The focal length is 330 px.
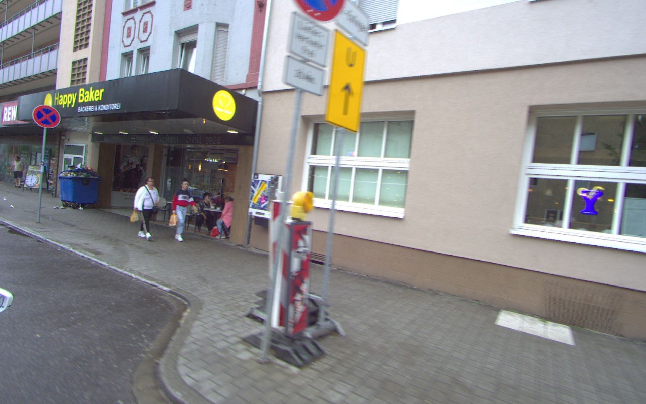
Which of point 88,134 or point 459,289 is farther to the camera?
point 88,134

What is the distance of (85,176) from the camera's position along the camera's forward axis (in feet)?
42.2

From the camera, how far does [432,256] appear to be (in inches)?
244

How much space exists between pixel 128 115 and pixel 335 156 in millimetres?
5078

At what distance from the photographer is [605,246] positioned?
189 inches

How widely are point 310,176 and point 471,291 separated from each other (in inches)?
177

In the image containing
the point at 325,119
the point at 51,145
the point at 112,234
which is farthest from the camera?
the point at 51,145

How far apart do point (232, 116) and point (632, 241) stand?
788 centimetres

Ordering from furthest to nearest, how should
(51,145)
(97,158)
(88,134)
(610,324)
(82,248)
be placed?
(51,145)
(88,134)
(97,158)
(82,248)
(610,324)

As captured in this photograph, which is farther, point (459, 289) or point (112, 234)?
point (112, 234)

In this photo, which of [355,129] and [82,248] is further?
[82,248]

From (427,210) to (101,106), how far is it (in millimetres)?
8332

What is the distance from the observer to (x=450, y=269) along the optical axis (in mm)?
6009

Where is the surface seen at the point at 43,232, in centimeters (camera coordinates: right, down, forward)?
(-698, 52, 825)

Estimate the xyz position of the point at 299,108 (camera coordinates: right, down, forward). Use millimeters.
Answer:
(-211, -835, 2820)

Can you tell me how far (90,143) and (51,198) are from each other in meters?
4.54

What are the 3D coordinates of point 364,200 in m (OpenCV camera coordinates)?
(0.92, -0.24, 7.53)

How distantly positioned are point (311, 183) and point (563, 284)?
5.58 metres

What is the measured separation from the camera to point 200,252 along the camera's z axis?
7.66 m

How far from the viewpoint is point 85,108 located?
8.95 metres

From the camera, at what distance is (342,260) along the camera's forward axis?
7184 millimetres

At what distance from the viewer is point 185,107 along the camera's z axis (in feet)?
22.5

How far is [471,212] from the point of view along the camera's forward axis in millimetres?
5832
